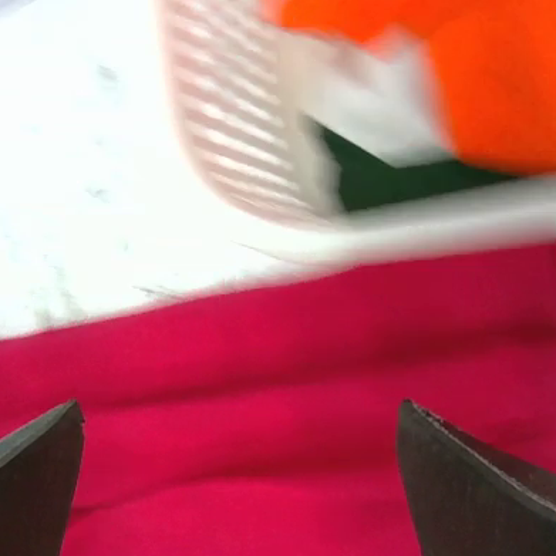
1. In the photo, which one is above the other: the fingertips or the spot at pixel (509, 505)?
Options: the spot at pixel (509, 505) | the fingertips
the fingertips
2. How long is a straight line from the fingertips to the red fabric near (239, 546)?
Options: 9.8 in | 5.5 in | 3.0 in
5.5 in
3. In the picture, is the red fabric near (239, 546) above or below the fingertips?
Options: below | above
below
